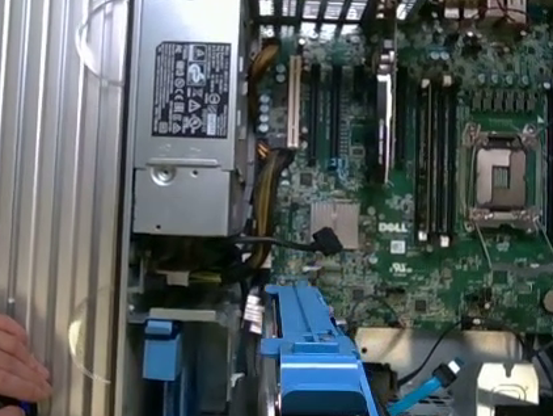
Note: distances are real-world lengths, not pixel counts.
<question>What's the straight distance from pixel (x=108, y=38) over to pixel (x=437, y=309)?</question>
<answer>About 41.8 centimeters</answer>
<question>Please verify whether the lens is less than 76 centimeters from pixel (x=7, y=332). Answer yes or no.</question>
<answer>Yes</answer>
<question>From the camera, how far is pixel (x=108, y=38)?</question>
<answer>About 51.5 centimeters</answer>
